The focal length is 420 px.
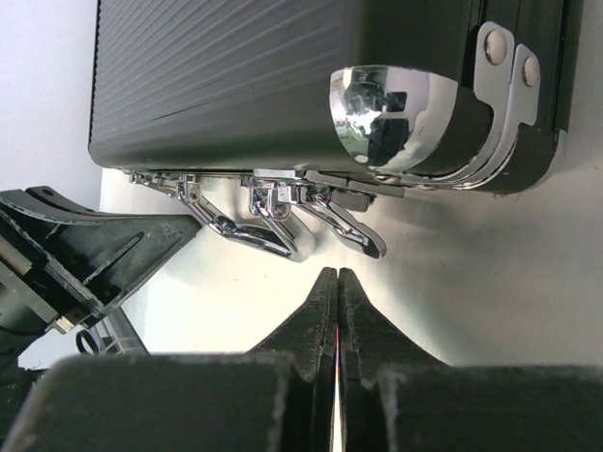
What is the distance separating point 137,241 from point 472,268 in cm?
24.0

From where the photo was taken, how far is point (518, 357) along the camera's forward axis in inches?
4.32

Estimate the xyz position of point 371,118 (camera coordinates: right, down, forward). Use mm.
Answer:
(12, -18, 70)

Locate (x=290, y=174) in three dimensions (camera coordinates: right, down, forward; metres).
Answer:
(-0.003, -0.014, 0.117)

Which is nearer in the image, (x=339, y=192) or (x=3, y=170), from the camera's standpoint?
(x=339, y=192)

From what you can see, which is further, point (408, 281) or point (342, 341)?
point (408, 281)

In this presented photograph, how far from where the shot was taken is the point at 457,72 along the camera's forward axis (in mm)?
68

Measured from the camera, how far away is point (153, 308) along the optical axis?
40.0 cm

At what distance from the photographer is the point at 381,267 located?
0.511 feet

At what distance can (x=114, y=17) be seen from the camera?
25.5 cm

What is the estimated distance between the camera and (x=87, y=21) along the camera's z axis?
0.631m

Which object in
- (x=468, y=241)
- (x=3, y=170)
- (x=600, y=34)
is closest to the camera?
(x=600, y=34)

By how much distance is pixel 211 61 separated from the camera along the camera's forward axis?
12.2 centimetres

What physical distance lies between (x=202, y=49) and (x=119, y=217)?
0.649ft

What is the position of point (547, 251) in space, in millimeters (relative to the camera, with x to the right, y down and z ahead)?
(65, 7, 104)

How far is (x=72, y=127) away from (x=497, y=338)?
0.688 meters

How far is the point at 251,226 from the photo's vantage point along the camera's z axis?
0.730 ft

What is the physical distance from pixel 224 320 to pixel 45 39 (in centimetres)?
55.7

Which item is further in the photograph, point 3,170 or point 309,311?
point 3,170

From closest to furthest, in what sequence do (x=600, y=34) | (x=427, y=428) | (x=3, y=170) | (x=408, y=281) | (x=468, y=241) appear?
(x=427, y=428), (x=600, y=34), (x=468, y=241), (x=408, y=281), (x=3, y=170)

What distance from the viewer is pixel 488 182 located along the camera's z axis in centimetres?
8.7

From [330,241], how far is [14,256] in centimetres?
21.4

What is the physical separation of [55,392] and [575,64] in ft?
0.402
